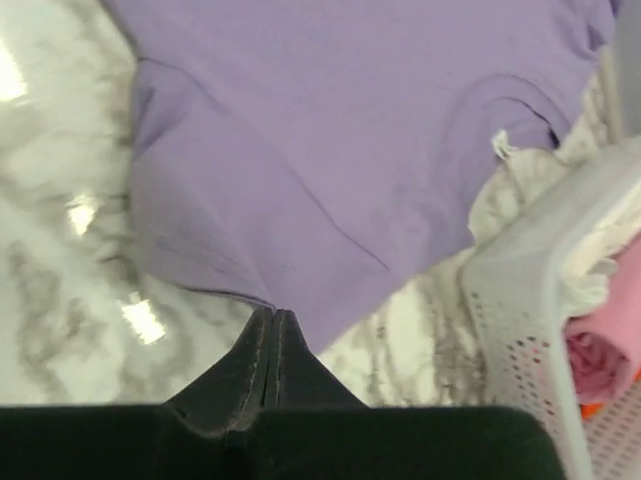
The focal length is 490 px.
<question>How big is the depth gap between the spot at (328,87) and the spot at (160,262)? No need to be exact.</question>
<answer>77 mm.</answer>
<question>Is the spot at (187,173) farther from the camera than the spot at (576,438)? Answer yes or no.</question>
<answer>No.</answer>
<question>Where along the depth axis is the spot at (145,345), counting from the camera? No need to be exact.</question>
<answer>276 mm.</answer>
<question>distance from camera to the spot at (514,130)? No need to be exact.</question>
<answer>459 mm.</answer>
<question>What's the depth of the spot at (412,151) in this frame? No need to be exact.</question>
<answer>385 mm.</answer>
